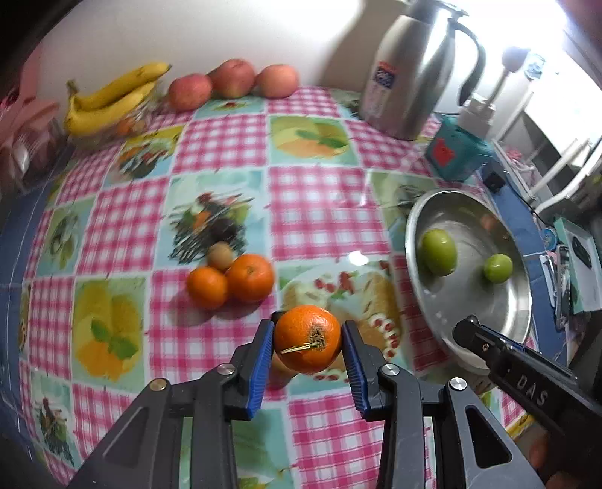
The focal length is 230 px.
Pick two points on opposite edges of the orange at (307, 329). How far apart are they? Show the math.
Actual size ≈ 3.5 cm
Opposite edges: (307, 304), (307, 374)
Size in the image = 374 − 304 = 70 px
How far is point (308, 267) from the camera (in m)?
0.217
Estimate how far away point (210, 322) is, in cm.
18.6
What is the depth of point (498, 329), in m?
0.214
